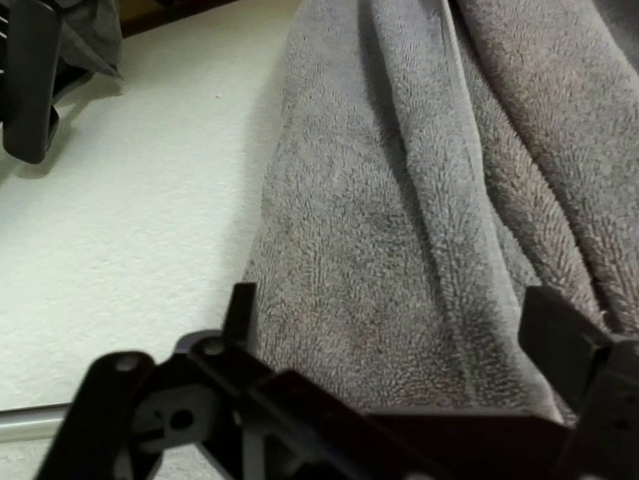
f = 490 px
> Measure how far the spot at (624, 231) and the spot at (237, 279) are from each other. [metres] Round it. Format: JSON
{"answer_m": 0.32}
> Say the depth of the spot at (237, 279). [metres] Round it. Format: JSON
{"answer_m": 0.45}
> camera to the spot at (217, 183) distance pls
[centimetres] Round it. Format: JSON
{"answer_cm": 57}
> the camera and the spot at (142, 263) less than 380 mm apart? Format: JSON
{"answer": false}
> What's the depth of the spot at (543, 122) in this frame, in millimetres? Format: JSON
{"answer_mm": 255}
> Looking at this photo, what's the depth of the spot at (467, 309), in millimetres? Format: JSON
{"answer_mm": 199}
